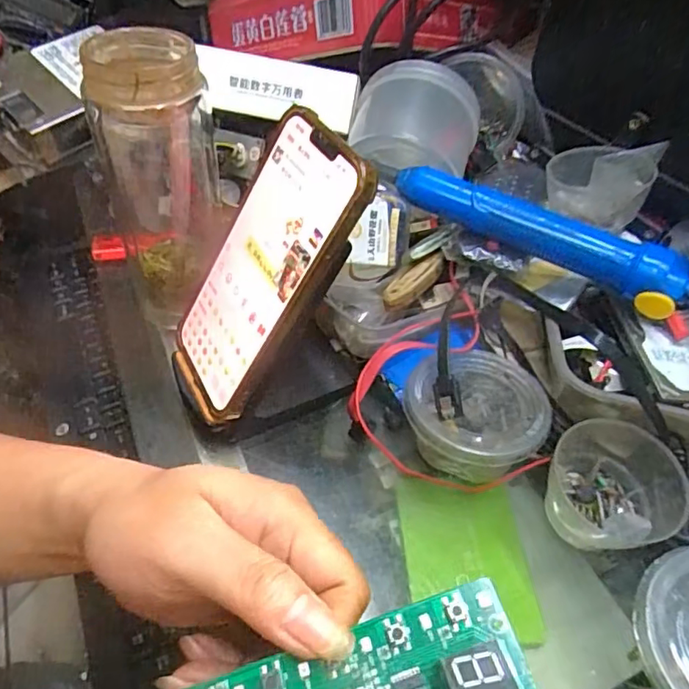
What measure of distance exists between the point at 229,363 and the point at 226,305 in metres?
0.034

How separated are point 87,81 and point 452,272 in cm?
23.5

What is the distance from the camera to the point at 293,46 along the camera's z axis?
0.441 metres

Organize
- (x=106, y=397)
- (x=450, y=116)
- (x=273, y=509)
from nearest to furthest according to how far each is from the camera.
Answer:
(x=273, y=509) < (x=450, y=116) < (x=106, y=397)

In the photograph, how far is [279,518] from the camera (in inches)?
8.49

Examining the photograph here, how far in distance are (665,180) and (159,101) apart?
0.301 metres

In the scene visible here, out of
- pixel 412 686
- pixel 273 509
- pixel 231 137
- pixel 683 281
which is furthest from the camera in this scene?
pixel 231 137

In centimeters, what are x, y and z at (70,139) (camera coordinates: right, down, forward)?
(-24.1, -18.1, 49.6)

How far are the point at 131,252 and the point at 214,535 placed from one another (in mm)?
300

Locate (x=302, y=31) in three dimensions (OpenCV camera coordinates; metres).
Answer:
(-0.032, -0.239, 0.430)

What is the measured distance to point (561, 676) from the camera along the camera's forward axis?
0.292 meters

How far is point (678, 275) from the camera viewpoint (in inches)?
12.06

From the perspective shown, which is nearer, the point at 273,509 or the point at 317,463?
the point at 273,509

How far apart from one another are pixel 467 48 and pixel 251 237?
219 millimetres

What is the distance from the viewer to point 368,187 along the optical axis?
254mm

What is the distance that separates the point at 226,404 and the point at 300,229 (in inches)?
4.18

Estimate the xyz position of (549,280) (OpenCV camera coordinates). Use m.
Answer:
(0.131, -0.041, 0.359)

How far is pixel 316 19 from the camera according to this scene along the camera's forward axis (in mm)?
418

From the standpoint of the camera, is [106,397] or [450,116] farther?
[106,397]

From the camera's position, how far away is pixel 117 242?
0.438 m

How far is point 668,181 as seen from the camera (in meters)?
0.351

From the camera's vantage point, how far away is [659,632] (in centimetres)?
23.8

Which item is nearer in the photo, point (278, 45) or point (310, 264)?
point (310, 264)
